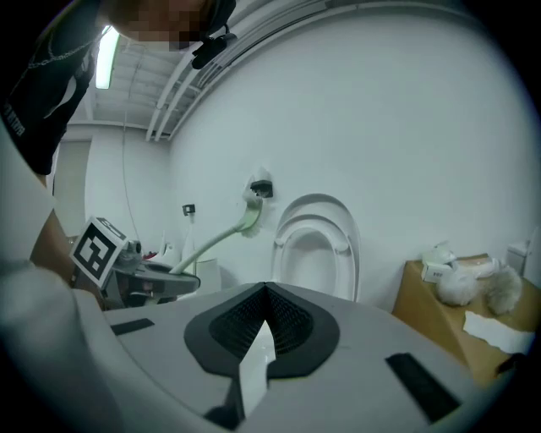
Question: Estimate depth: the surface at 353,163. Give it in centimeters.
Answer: ~55.8 cm

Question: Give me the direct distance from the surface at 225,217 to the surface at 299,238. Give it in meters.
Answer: ~0.821 m

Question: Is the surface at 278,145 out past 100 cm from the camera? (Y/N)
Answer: N

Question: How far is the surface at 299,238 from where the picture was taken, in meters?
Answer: ~0.575 m

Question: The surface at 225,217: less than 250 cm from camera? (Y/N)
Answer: Y

